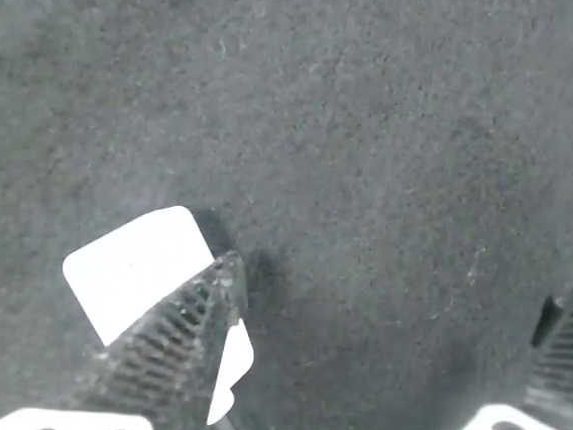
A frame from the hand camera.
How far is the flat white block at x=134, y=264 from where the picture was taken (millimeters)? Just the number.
122

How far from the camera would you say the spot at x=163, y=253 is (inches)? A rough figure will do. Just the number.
5

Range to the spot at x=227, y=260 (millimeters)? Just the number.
116

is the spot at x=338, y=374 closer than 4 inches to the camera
no

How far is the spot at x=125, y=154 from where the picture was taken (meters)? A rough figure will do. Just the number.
0.12

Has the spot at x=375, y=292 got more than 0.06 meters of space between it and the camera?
yes

